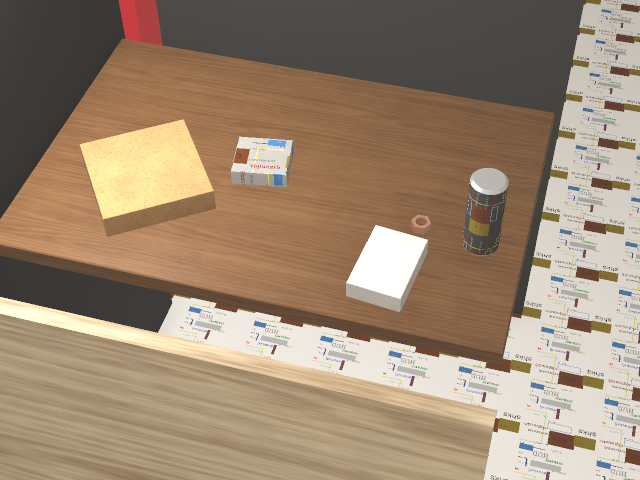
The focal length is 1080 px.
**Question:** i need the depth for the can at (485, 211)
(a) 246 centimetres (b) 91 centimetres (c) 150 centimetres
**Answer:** c

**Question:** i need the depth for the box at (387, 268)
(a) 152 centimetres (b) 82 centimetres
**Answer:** a

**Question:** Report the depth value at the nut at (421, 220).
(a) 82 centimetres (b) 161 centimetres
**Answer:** b

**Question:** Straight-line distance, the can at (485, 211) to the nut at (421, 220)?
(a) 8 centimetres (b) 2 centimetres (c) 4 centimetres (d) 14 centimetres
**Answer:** d

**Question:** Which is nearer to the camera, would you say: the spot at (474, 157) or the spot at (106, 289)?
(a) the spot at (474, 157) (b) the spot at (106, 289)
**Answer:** a

